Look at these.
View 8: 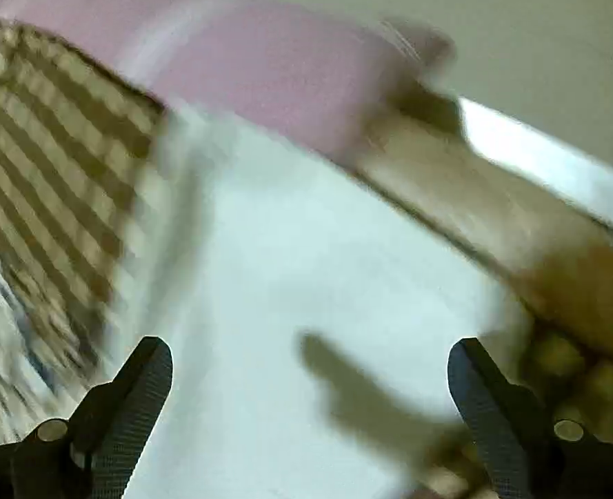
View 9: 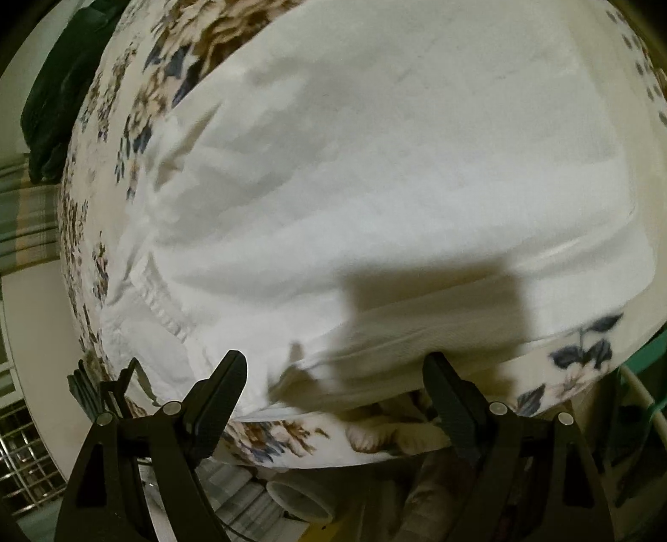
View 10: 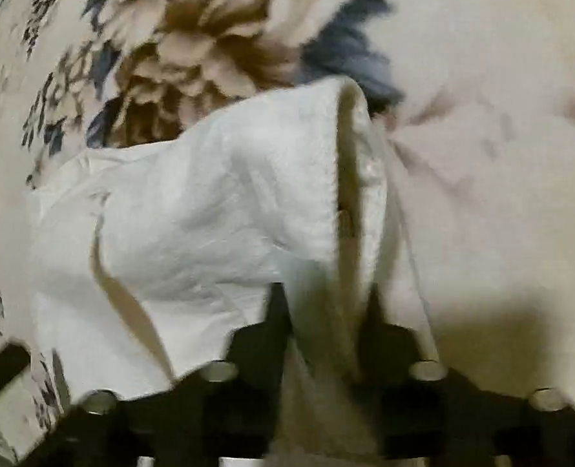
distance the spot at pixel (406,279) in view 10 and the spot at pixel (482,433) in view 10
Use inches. 3.8 inches
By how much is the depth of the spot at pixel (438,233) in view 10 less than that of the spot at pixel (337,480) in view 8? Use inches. 2.2 inches
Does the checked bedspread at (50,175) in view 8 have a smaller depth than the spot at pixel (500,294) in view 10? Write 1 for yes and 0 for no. 0
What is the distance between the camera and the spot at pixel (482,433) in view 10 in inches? 2.3 inches
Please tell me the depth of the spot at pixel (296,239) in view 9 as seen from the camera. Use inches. 5.4 inches
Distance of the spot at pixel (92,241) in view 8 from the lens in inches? 10.2 inches
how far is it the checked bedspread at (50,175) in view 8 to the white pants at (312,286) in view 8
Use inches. 8.9 inches
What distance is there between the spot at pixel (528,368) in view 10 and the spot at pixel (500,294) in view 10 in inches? 1.3 inches
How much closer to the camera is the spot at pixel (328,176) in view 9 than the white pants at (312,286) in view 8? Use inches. 3.0 inches
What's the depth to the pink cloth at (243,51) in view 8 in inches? 8.4 inches
